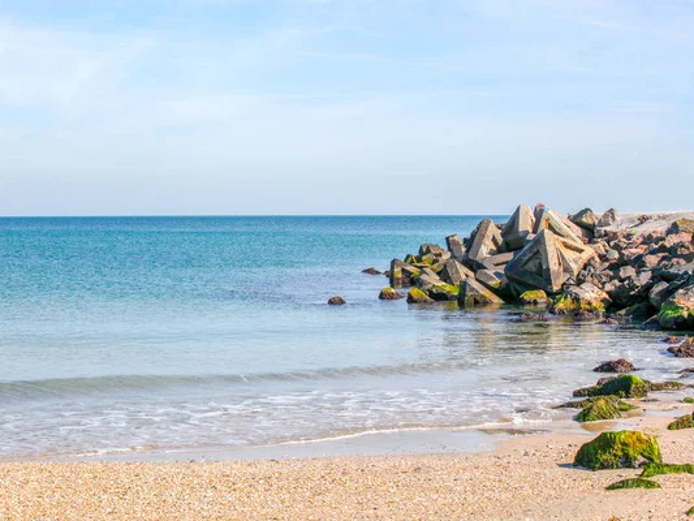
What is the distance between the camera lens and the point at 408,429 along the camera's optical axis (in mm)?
12932

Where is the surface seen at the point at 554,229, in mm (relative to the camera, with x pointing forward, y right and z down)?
(33456, 8035, -1187)

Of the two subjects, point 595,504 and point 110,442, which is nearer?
point 595,504

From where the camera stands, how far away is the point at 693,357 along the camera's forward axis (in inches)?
745

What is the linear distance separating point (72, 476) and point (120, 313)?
18729mm

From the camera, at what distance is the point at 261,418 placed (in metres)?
13.7

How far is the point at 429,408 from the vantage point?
1440 centimetres

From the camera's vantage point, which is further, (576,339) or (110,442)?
(576,339)

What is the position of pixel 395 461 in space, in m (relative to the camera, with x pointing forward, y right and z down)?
(10.90, 0.61, 2.55)

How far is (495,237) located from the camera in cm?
3559

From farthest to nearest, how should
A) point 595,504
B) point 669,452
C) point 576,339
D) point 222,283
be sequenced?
point 222,283, point 576,339, point 669,452, point 595,504

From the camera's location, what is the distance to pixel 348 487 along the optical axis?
9532 millimetres

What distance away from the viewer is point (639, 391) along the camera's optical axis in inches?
581

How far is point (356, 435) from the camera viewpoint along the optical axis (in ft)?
41.3

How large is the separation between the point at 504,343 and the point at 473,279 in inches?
397

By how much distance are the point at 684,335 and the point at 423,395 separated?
10166 mm

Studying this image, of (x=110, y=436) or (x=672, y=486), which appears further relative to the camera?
(x=110, y=436)

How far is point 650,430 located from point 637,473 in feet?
8.19

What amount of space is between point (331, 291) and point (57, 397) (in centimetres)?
2244

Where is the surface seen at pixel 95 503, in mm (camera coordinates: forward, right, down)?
(8959, -2626, 2538)

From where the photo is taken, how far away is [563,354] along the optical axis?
785 inches

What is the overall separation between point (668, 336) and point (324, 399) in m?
11.1

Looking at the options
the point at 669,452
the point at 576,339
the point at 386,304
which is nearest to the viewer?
the point at 669,452
